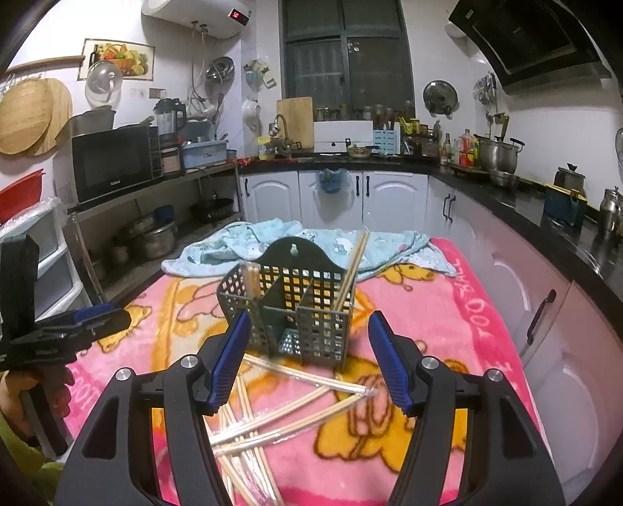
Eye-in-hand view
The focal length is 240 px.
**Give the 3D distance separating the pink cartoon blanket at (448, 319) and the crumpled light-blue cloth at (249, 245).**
0.517m

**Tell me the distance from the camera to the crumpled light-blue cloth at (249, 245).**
0.643m

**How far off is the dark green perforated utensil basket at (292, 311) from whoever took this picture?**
0.278m

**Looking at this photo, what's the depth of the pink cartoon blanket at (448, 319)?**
0.365m

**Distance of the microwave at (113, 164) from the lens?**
0.652m

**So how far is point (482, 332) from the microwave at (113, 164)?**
1.225m

